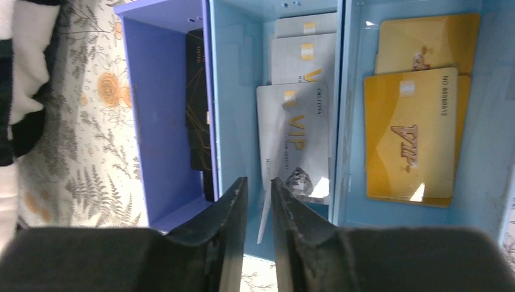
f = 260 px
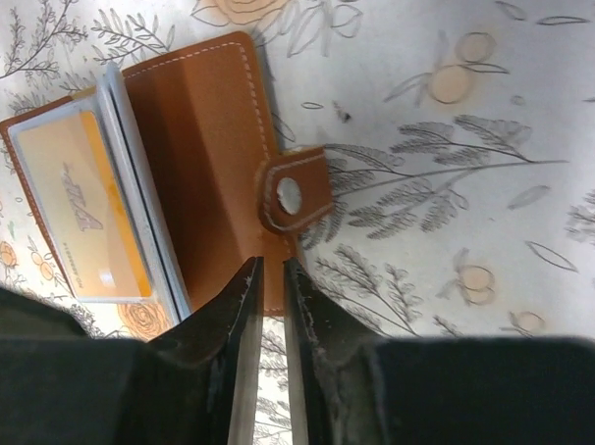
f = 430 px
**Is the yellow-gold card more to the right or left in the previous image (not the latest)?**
right

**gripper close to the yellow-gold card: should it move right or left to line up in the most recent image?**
left

